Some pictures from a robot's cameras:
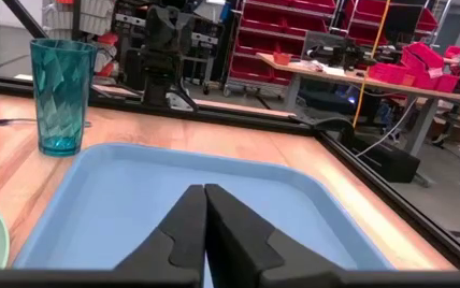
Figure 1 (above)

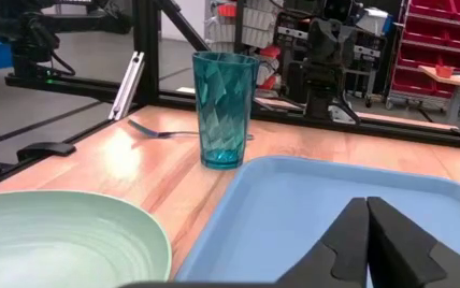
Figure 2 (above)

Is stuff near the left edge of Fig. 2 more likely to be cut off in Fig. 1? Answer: yes
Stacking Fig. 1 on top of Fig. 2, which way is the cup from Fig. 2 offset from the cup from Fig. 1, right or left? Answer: right
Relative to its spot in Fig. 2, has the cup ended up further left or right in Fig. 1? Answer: left
